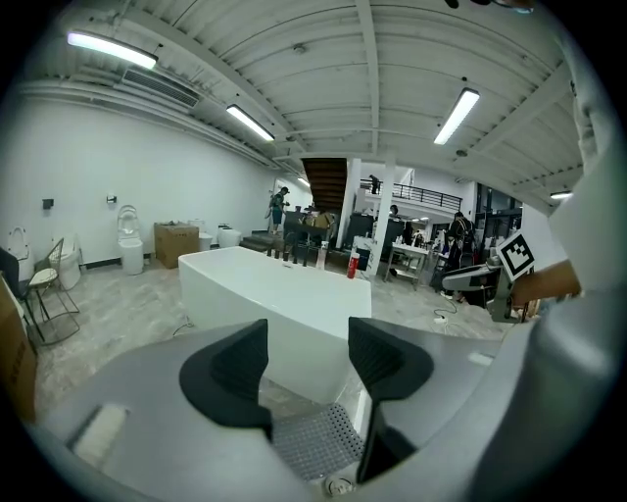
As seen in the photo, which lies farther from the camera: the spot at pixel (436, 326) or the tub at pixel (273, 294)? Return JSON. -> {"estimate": "spot at pixel (436, 326)"}
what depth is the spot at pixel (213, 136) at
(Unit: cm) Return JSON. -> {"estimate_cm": 228.3}
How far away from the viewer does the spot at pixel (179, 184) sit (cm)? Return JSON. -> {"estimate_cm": 223.1}
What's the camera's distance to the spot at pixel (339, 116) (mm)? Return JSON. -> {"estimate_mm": 2067}
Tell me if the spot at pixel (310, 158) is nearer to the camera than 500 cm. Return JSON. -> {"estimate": true}
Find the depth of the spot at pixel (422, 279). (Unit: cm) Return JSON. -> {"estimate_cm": 315.8}
